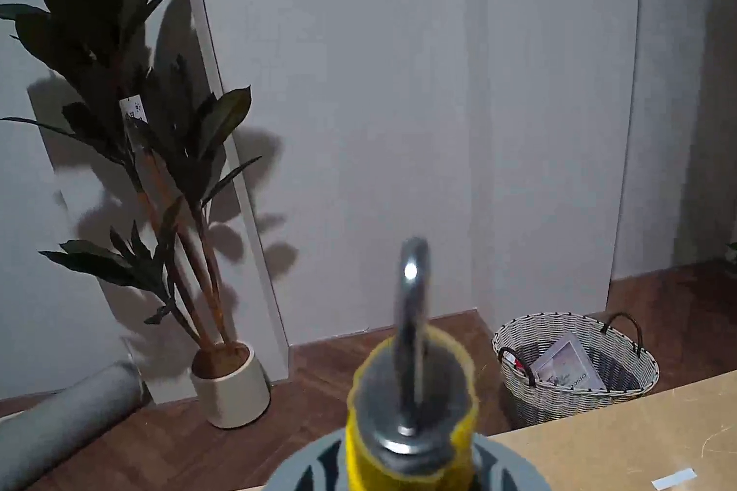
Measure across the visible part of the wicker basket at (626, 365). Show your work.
Physical span: about 37.5 cm
Edge pixels: (502, 377), (642, 341)
Span in the image = sqrt((642 - 502)^2 + (377 - 341)^2) = 145 px
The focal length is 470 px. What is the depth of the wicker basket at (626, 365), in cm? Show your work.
Depth = focal length * physical span / span in the image = 470 * 37.5 / 145 = 121.6 cm
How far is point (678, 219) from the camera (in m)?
2.035
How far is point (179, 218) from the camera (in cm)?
130.9
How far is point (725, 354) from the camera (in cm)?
161.4
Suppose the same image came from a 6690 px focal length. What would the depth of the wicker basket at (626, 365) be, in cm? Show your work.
Depth = focal length * physical span / span in the image = 6690 * 37.5 / 145 = 1730.2 cm
